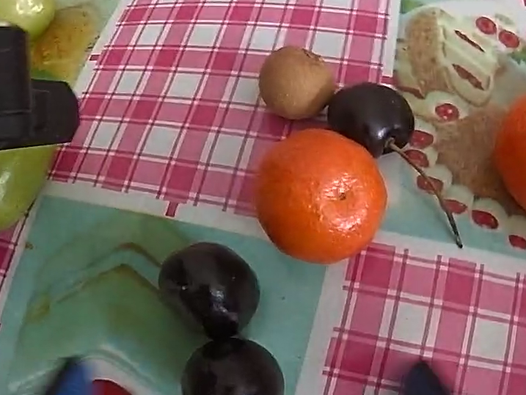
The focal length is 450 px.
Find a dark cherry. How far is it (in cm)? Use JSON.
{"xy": [235, 382], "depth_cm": 10.8}
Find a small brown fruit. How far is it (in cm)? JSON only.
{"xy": [296, 81], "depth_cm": 13.2}
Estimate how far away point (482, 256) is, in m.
0.123
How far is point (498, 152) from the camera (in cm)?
11.6
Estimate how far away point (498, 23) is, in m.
0.145
